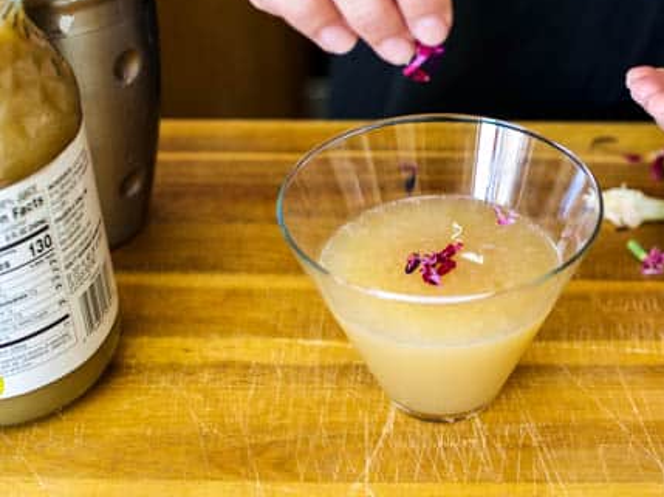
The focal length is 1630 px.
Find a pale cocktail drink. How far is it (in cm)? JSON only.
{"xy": [448, 308], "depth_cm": 51.2}
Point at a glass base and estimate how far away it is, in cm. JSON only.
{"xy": [440, 417], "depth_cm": 55.8}
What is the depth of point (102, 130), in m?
0.591
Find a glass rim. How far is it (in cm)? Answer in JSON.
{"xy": [437, 119], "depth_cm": 60.1}
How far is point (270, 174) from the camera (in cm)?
67.5
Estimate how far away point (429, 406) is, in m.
0.553
